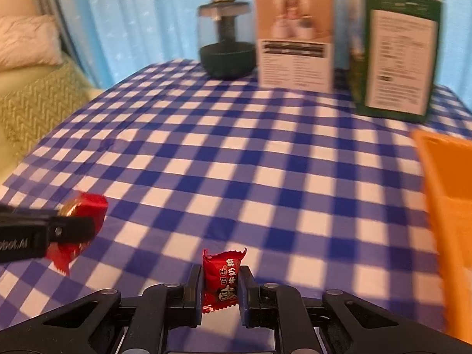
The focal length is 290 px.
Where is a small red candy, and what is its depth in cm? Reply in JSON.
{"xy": [221, 268], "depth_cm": 13.7}
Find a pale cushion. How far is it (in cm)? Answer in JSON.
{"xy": [17, 41], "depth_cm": 93.0}
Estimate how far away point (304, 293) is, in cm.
20.9
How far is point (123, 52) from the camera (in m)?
1.093
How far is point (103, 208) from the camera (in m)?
0.198
